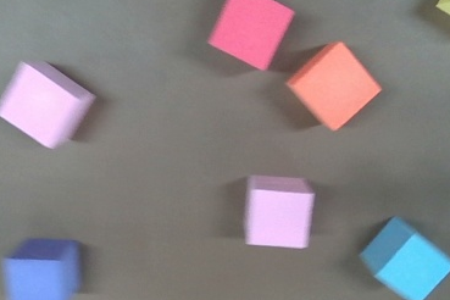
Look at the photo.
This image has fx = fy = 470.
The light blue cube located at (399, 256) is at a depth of 19.4 inches.
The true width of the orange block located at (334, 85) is 2.5 inches.
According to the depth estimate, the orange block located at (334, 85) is 17.8 inches from the camera.
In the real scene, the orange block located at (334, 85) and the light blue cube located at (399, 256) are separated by 7.5 inches, point to point.
